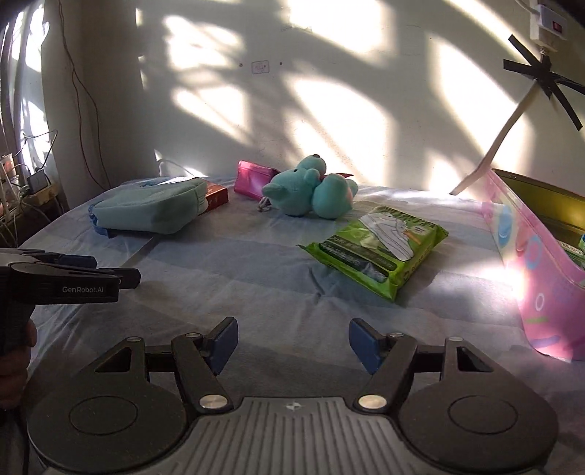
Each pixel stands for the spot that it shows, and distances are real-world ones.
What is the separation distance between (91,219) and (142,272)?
10.93 inches

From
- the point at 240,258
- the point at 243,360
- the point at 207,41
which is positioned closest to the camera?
the point at 243,360

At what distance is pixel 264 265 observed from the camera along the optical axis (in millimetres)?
245

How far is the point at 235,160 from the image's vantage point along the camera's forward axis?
509 mm

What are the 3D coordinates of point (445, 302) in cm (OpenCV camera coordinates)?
(11.8, 3.6, 18.7)

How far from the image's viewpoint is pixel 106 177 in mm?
630

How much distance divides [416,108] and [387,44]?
0.115m

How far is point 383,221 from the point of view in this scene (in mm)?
250

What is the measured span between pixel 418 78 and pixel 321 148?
0.210 m

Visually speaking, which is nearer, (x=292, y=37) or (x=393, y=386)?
(x=393, y=386)

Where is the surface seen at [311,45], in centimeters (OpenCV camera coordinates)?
(2.5, -34.5, 34.2)

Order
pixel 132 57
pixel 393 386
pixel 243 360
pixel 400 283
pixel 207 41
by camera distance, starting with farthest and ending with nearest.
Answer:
pixel 132 57 > pixel 207 41 > pixel 400 283 > pixel 243 360 > pixel 393 386

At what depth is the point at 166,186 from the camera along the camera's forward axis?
1.058 ft

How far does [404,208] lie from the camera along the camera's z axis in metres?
0.347

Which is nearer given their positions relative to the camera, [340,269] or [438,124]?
[340,269]

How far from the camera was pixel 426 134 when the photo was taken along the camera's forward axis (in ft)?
1.212

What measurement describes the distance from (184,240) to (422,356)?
0.281 meters

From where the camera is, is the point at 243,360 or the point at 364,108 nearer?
the point at 243,360

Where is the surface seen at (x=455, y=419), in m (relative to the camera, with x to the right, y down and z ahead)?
(0.035, 0.036, 0.044)

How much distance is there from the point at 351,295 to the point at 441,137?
334 millimetres

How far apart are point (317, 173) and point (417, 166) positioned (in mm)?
218

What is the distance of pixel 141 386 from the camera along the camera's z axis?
0.183 feet

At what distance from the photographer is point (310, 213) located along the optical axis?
334 mm
